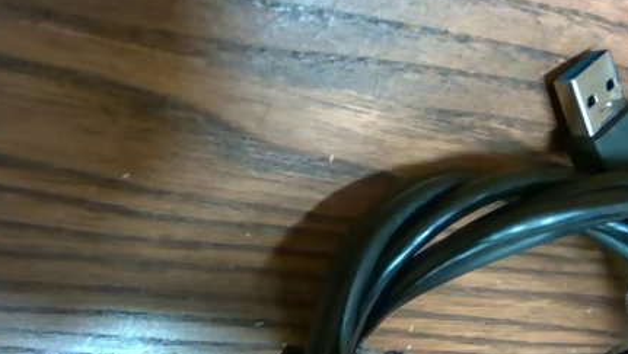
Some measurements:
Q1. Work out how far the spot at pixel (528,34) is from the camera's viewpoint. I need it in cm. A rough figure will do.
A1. Approx. 9 centimetres

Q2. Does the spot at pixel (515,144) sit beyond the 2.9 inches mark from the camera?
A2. Yep

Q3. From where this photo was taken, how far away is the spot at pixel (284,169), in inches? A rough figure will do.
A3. Approx. 3 inches

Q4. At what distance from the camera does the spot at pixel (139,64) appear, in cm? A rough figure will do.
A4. Approx. 7 centimetres

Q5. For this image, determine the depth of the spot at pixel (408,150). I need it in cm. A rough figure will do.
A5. Approx. 9 centimetres

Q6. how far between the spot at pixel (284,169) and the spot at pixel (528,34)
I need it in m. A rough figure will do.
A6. Approx. 0.05 metres

